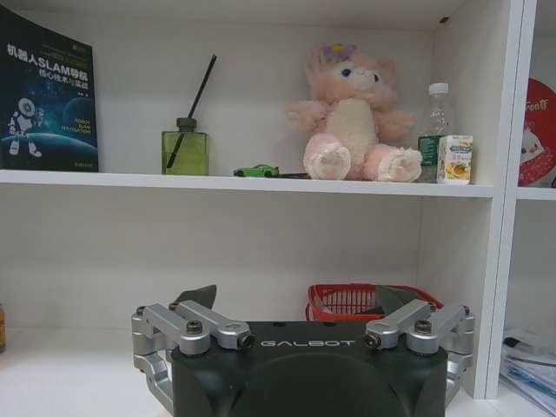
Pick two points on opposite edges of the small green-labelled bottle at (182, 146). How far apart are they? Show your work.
True span ~ 9.3 cm
Edge pixels: (162, 146), (208, 146)
Apparent span = 208 - 162 = 46 px
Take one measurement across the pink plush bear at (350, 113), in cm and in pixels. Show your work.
True span ~ 22.6 cm
Edge pixels: (287, 113), (407, 113)
Apparent span = 407 - 287 = 120 px
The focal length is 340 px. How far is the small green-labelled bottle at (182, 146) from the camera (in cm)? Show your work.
Depth = focal length * true span / apparent span = 340 * 9.3 / 46 = 68.7 cm
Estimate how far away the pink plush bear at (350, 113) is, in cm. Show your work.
Depth = focal length * true span / apparent span = 340 * 22.6 / 120 = 64.0 cm
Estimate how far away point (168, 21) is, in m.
0.696
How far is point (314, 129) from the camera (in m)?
0.640
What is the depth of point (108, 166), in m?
0.723
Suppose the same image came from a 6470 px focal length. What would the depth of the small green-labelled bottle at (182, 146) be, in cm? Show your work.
Depth = focal length * true span / apparent span = 6470 * 9.3 / 46 = 1308.1 cm
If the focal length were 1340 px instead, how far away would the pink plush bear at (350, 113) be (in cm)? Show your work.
Depth = focal length * true span / apparent span = 1340 * 22.6 / 120 = 252.4 cm
